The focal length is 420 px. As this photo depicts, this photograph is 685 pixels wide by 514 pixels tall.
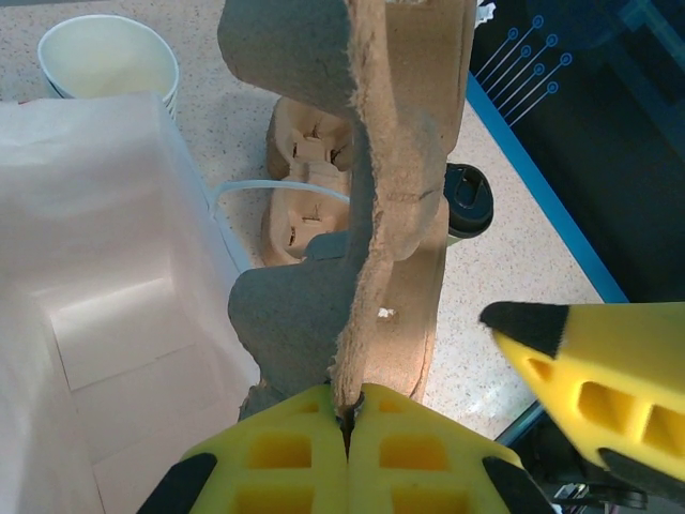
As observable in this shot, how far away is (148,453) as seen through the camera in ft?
1.182

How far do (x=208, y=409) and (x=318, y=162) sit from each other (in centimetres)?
26.6

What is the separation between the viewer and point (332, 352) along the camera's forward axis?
0.084m

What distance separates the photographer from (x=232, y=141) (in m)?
0.508

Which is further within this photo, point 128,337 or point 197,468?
point 128,337

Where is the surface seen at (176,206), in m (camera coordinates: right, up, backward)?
(-0.102, 0.031, -0.256)

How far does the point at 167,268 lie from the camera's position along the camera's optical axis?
15.59 inches

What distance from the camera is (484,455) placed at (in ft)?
0.201

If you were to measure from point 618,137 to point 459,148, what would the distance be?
223mm

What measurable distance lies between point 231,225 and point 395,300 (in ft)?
1.155

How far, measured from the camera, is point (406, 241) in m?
0.095

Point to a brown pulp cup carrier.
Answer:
(396,160)

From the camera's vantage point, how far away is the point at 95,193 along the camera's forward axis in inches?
9.25

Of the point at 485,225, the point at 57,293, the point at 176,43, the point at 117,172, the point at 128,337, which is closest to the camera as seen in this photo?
the point at 117,172

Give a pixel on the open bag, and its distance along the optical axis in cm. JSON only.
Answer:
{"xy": [97, 289], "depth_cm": 38.1}

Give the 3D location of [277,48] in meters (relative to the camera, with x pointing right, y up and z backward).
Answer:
(-0.012, 0.039, -0.077)

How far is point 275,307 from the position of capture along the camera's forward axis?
0.332 ft

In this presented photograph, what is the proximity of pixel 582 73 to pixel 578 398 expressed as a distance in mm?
665

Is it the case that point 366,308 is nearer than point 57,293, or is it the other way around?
point 366,308
